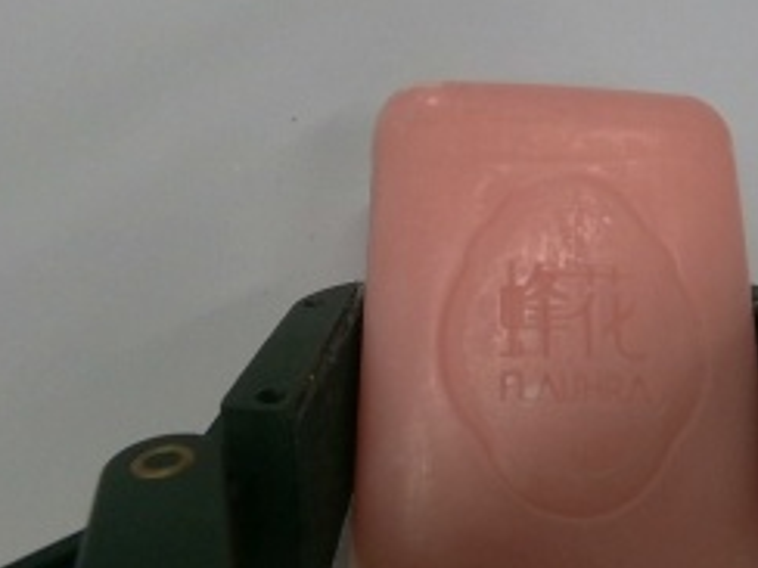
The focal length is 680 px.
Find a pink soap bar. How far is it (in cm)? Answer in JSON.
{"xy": [563, 522], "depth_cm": 7.7}
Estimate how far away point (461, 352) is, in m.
0.080
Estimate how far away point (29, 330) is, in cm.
10.8
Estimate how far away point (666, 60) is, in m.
0.132
